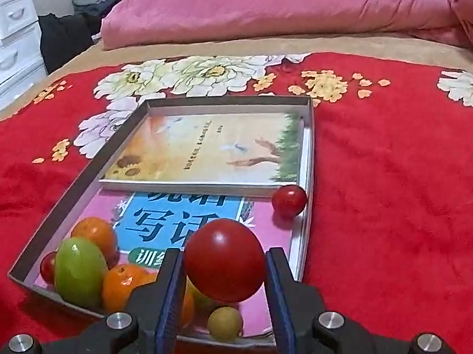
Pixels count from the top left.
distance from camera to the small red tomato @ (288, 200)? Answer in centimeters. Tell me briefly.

The camera sees the small red tomato @ (288, 200) at a depth of 26.3 cm.

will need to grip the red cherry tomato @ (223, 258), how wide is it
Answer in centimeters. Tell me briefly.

The true width of the red cherry tomato @ (223, 258) is 2.8 cm.

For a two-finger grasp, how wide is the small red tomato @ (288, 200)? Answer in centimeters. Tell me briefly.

In reality, the small red tomato @ (288, 200) is 3.0 cm wide.

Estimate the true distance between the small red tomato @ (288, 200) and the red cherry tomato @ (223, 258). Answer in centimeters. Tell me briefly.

The distance from the small red tomato @ (288, 200) to the red cherry tomato @ (223, 258) is 16.2 cm.

